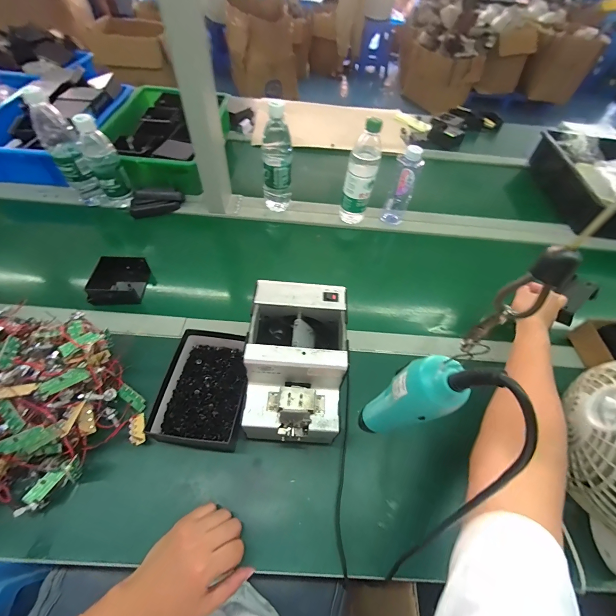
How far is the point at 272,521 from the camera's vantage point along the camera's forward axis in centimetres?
37.2

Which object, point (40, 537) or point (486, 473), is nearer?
point (486, 473)

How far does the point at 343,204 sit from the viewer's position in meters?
0.704

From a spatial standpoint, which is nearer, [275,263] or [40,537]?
[40,537]

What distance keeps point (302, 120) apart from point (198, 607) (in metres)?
1.412

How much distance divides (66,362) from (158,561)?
275mm

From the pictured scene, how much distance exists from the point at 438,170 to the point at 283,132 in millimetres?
816

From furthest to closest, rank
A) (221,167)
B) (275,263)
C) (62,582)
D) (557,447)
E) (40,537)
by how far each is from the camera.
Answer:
1. (275,263)
2. (221,167)
3. (62,582)
4. (40,537)
5. (557,447)

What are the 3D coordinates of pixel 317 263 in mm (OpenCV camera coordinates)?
(31, -140, 931)

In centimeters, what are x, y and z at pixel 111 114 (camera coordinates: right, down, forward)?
(-54.7, -53.7, 82.5)

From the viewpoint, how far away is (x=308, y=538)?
367mm

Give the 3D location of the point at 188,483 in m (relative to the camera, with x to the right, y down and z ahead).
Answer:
(-0.158, 0.231, 0.391)

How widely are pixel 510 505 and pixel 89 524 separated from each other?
480 millimetres

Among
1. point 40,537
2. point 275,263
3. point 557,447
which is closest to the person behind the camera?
point 557,447

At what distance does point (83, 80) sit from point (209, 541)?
1199mm

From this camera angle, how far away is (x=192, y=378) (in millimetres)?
470

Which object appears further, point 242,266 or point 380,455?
point 242,266

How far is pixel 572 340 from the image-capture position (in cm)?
55.7

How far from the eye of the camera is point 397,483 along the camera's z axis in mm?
414

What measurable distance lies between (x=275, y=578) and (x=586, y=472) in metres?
0.466

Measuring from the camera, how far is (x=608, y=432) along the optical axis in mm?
320

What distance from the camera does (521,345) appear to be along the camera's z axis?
1.429ft

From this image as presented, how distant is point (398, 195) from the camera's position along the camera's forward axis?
67.7 cm
